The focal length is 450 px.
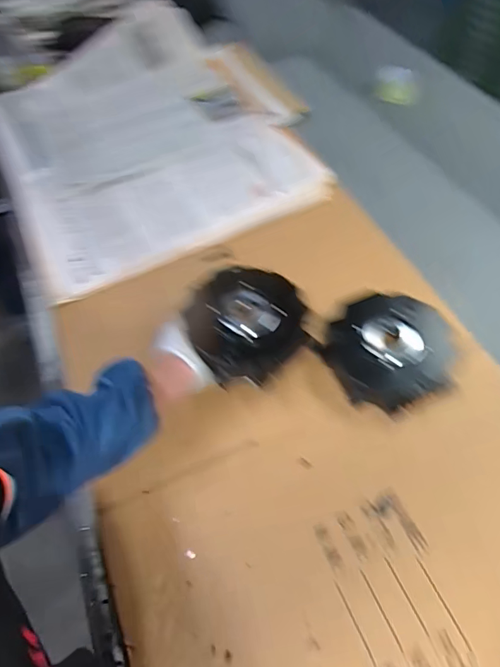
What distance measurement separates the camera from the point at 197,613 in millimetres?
506

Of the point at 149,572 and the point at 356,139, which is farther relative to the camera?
the point at 356,139

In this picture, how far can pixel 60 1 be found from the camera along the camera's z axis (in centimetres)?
119.7

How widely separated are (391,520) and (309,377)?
202 millimetres

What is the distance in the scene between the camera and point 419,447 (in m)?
0.600

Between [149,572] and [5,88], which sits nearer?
[149,572]

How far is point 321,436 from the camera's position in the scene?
0.598 metres

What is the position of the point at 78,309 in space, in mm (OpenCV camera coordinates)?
(-292, -41, 761)

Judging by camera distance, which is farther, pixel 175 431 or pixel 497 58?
pixel 497 58

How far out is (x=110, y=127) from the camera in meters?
0.989

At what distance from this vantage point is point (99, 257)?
786 millimetres

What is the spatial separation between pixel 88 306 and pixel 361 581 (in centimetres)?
57.5

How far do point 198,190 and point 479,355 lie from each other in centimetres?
57.9

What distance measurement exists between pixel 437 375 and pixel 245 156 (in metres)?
0.579

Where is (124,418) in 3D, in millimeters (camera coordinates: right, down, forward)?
(-133, 90, 472)

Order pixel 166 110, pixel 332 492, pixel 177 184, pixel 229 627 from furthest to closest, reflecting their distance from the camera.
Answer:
pixel 166 110 → pixel 177 184 → pixel 332 492 → pixel 229 627

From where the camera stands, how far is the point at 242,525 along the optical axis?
0.554 m

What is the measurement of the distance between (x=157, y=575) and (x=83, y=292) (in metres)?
0.460

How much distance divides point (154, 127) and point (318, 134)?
1.204 ft

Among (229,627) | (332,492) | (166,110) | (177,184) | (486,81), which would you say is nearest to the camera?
(229,627)

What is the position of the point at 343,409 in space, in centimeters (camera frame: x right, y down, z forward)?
(12.8, 10.4, 61.7)

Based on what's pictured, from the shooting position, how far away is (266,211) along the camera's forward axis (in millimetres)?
853

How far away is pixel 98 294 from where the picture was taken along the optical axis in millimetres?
754
